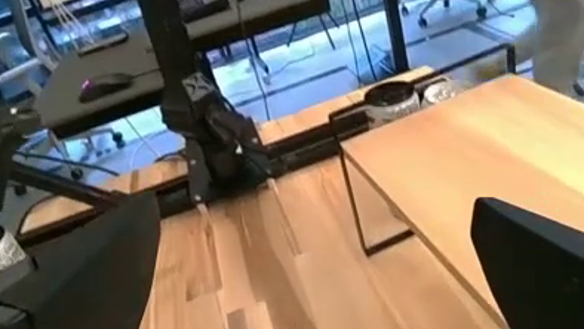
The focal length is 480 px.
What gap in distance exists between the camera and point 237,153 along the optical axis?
2.332 feet

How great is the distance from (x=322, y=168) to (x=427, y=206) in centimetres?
36.2

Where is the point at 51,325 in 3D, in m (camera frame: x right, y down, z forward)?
(-0.032, 0.021, 0.064)

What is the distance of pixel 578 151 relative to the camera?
0.370 meters

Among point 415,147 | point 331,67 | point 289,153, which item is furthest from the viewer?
point 331,67

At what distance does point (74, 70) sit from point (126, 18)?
2.039 metres

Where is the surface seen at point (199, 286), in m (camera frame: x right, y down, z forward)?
(-0.110, 0.144, 0.579)

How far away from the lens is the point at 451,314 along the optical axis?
458 millimetres

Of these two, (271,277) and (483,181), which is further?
(271,277)

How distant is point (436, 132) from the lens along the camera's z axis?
44.5cm

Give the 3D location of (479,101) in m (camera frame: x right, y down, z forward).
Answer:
(0.183, -0.062, 0.469)

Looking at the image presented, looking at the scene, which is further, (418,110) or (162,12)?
(162,12)

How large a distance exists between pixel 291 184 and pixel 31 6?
302.3 cm

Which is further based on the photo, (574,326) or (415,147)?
(415,147)

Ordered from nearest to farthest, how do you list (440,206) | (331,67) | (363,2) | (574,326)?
(574,326)
(440,206)
(331,67)
(363,2)

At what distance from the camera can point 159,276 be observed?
0.614m

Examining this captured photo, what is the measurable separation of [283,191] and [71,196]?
0.297m

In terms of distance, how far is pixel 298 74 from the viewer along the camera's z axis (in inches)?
125.35

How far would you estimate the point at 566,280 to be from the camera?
7.9 centimetres

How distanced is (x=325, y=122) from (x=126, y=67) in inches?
24.20

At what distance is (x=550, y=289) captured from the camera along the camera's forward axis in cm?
8.3

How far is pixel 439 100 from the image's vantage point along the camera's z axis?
50.0 centimetres

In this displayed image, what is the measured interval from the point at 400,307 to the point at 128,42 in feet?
3.964
